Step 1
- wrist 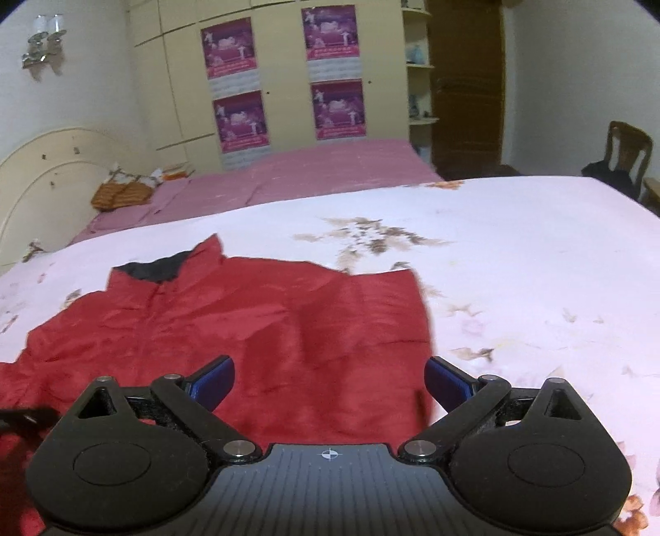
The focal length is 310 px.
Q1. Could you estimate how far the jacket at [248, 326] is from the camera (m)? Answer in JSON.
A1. {"answer_m": 0.28}

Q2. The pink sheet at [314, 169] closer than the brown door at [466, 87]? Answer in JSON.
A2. {"answer": true}

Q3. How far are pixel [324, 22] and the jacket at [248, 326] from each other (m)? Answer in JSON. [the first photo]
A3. {"answer_m": 2.33}

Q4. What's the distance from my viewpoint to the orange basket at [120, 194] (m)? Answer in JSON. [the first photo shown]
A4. {"answer_m": 1.47}

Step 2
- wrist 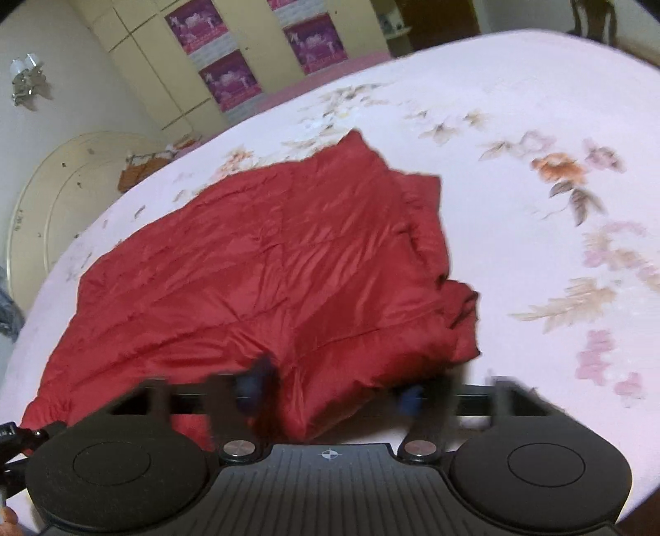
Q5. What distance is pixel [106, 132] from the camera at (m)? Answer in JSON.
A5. {"answer_m": 1.48}

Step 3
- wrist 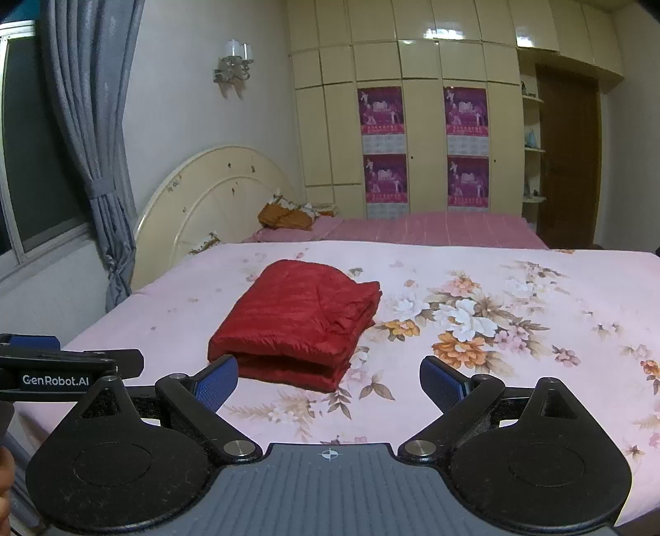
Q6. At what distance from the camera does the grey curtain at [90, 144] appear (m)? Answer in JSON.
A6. {"answer_m": 0.75}

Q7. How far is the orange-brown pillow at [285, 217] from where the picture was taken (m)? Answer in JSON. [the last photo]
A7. {"answer_m": 2.11}

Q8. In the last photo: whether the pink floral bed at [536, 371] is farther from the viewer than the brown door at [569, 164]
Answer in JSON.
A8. {"answer": false}

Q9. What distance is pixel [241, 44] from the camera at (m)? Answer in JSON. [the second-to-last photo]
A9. {"answer_m": 1.78}

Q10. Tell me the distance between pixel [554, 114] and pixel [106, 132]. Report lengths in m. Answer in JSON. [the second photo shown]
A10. {"answer_m": 2.33}

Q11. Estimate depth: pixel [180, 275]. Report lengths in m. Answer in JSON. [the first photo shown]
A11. {"answer_m": 0.36}

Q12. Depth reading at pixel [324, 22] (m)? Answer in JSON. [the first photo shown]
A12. {"answer_m": 1.61}

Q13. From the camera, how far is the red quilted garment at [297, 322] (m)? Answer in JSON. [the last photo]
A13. {"answer_m": 0.45}

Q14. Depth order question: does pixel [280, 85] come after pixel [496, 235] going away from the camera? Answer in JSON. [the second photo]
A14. {"answer": true}

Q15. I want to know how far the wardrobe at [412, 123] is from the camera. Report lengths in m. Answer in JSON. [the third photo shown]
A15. {"answer_m": 2.34}

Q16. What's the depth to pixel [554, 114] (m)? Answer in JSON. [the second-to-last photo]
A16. {"answer_m": 0.30}

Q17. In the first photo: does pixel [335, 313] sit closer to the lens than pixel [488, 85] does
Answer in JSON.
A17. {"answer": true}

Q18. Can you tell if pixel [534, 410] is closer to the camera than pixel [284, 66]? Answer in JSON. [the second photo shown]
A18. {"answer": true}

